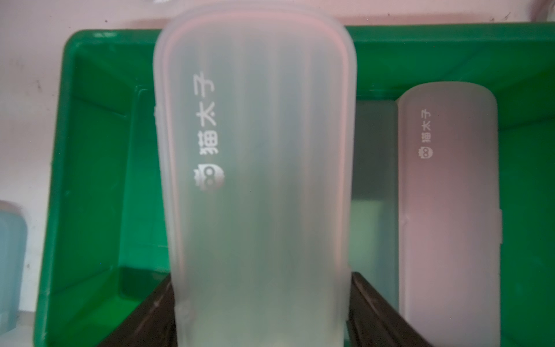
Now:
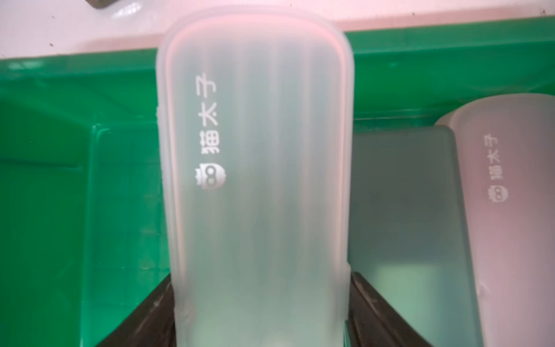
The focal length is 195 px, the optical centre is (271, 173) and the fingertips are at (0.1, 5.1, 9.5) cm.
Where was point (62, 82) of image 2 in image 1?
[126, 48]
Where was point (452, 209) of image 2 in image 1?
[391, 161]
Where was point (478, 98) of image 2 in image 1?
[421, 83]
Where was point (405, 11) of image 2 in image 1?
[382, 12]
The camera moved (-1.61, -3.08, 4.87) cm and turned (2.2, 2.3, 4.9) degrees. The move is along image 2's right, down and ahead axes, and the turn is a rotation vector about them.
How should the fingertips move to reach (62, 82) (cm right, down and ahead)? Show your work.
Match in image 1: (126, 48)
Lens distortion: small
With the camera's turn undone = (126, 48) rotated by (-2.2, -2.3, -4.9) degrees = (107, 68)
Shift in x = 107 - 62 = 45 px
Pixels from centre = 107 - 271 = -164 px
Depth = (focal length · move right - pixels from centre · move ahead) / shift = (195 · (-1.61) - (-164) · 4.87) / 45 = (-313.95 - (-798.68)) / 45 = 484.73 / 45 = 10.8 cm
Right of the camera ≈ -11.6 cm
Down from the camera ≈ -4.7 cm
From the fingertips = (right, down, depth) - fingertips = (-11.6, -4.7, 10.8) - (0.1, 5.1, 9.5) = (-11.7, -9.8, 1.3) cm
Is that point where the fingertips would close? no
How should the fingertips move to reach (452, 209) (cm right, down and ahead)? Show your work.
Match in image 1: (391, 161)
Lens distortion: small
With the camera's turn undone = (391, 161) rotated by (-2.2, -2.3, -4.9) degrees = (379, 159)
Shift in x = 379 - 452 = -73 px
Pixels from centre = 379 - 271 = 108 px
Depth = (focal length · move right - pixels from centre · move ahead) / shift = (195 · (-1.61) - 108 · 4.87) / (-73) = (-313.95 - 525.96) / (-73) = -839.91 / (-73) = 11.5 cm
Right of the camera ≈ 10.8 cm
Down from the camera ≈ 2.0 cm
From the fingertips = (right, down, depth) - fingertips = (10.8, 2.0, 11.5) - (0.1, 5.1, 9.5) = (10.7, -3.1, 2.0) cm
Is that point where the fingertips would close? no
